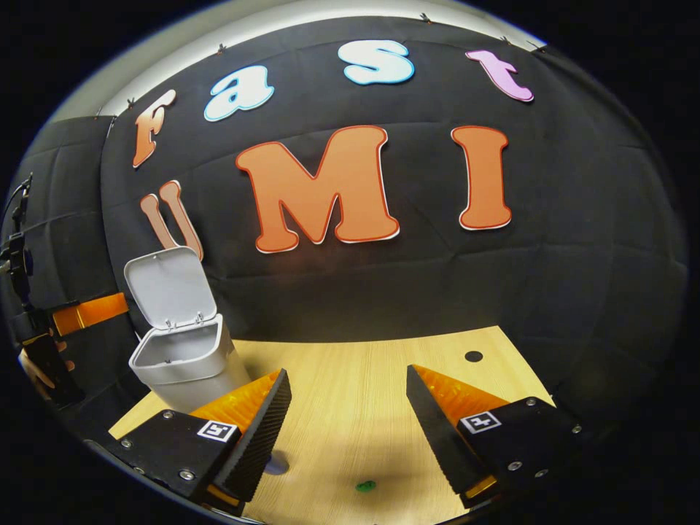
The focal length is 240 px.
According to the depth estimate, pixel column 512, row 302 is 0.565 m from the camera.
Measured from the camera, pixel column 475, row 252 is 0.519 m away.
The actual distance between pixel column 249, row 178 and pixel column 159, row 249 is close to 0.383 m.
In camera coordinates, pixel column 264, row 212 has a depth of 0.482 m.
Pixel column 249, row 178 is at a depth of 0.455 m.
